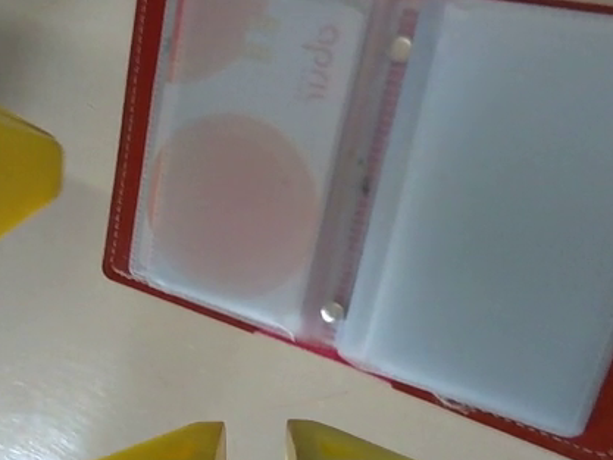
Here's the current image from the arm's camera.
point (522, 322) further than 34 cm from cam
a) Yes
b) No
b) No
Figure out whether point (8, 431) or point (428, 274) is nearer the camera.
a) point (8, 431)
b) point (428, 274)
b) point (428, 274)
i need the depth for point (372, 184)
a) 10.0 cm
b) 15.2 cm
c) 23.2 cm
b) 15.2 cm
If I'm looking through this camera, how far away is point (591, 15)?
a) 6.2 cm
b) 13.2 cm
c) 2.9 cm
b) 13.2 cm
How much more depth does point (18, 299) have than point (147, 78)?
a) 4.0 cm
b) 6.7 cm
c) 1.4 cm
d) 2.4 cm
a) 4.0 cm
